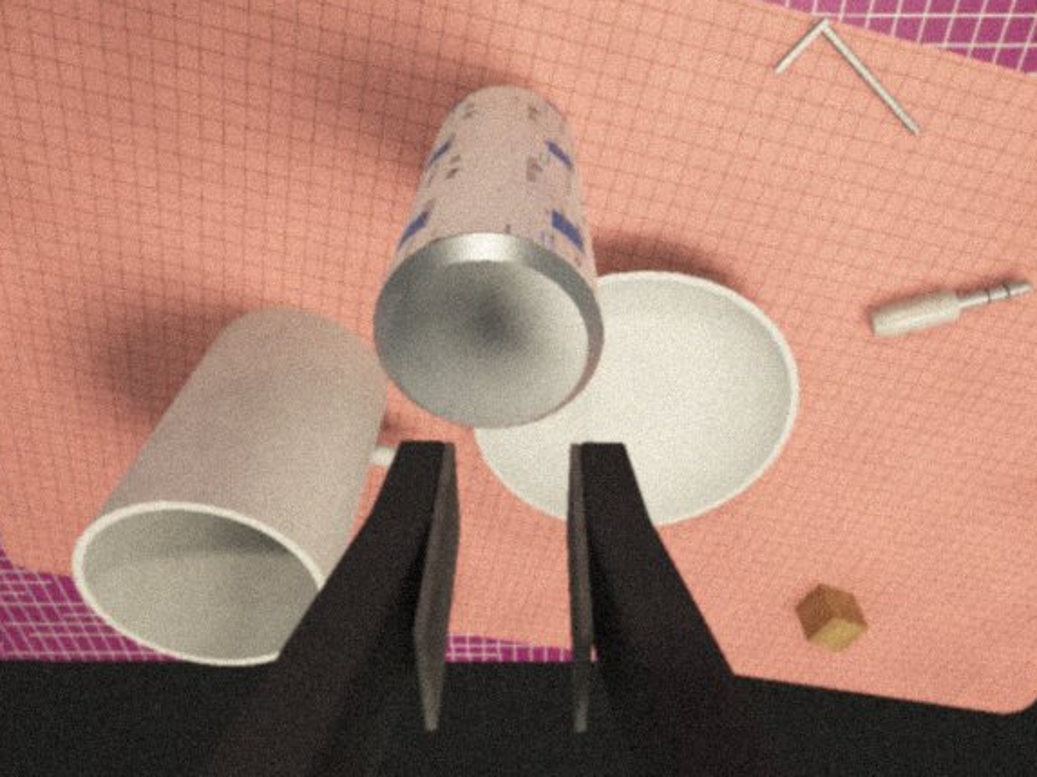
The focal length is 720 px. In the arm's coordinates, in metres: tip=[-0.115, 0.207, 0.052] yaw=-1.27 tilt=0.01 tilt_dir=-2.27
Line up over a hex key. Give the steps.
Hex key: pixel (855, 64)
Spot straight below the gripper: (517, 360)
Offset right in the image: about 0.117 m
Offset up in the image: about 0.037 m
Image right, in the arm's axes = (cos(yaw), sin(yaw)) = (cos(-1.27), sin(-1.27)) = (0.296, -0.955)
Image up, in the arm's axes = (-sin(yaw), cos(yaw)) = (0.955, 0.296)
Move = offset right * image right + offset up * image up = 0.117 * (0.296, -0.955) + 0.037 * (0.955, 0.296) = (0.070, -0.101) m
Goal = tip + move = (-0.115, 0.207) + (0.070, -0.101) = (-0.045, 0.106) m
Length of the move = sqrt(0.070^2 + (-0.101)^2) = 0.123 m
Already lined up (within 0.02 m)? 0.123 >= 0.02, so no
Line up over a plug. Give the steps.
Plug: pixel (938, 308)
Spot straight below the gripper: (517, 360)
Offset right in the image: about 0.172 m
Offset up in the image: about -0.056 m, after correcting for the viewing angle (in raw pixels, the point is above the landing spot)
Image right, in the arm's axes = (cos(yaw), sin(yaw)) = (cos(-1.27), sin(-1.27)) = (0.296, -0.955)
Image up, in the arm's axes = (-sin(yaw), cos(yaw)) = (0.955, 0.296)
Move = offset right * image right + offset up * image up = 0.172 * (0.296, -0.955) + (-0.056) * (0.955, 0.296) = (-0.003, -0.181) m
Goal = tip + move = (-0.115, 0.207) + (-0.003, -0.181) = (-0.118, 0.026) m
Length of the move = sqrt((-0.003)^2 + (-0.181)^2) = 0.181 m
Already lined up (within 0.02 m)? 0.181 >= 0.02, so no
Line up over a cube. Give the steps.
Cube: pixel (831, 618)
Spot straight below the gripper: (517, 360)
Offset right in the image: about 0.168 m
Offset up in the image: about -0.245 m
Image right, in the arm's axes = (cos(yaw), sin(yaw)) = (cos(-1.27), sin(-1.27)) = (0.296, -0.955)
Image up, in the arm's axes = (-sin(yaw), cos(yaw)) = (0.955, 0.296)
Move = offset right * image right + offset up * image up = 0.168 * (0.296, -0.955) + (-0.245) * (0.955, 0.296) = (-0.184, -0.233) m
Goal = tip + move = (-0.115, 0.207) + (-0.184, -0.233) = (-0.299, -0.026) m
Length of the move = sqrt((-0.184)^2 + (-0.233)^2) = 0.297 m
Already lined up (within 0.02 m)? 0.297 >= 0.02, so no
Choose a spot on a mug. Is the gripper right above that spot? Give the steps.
Mug: pixel (256, 464)
Spot straight below the gripper: (517, 360)
Offset right in the image: about -0.086 m
Offset up in the image: about -0.070 m
Image right, in the arm's axes = (cos(yaw), sin(yaw)) = (cos(-1.27), sin(-1.27)) = (0.296, -0.955)
Image up, in the arm's axes = (-sin(yaw), cos(yaw)) = (0.955, 0.296)
Move = offset right * image right + offset up * image up = -0.086 * (0.296, -0.955) + (-0.070) * (0.955, 0.296) = (-0.092, 0.061) m
Goal = tip + move = (-0.115, 0.207) + (-0.092, 0.061) = (-0.207, 0.268) m
Length of the move = sqrt((-0.092)^2 + 0.061^2) = 0.110 m
Lined up (within 0.02 m)? 0.110 >= 0.02, so no
